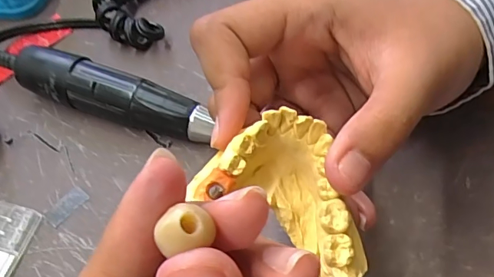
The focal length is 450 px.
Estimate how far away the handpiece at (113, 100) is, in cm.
24.8
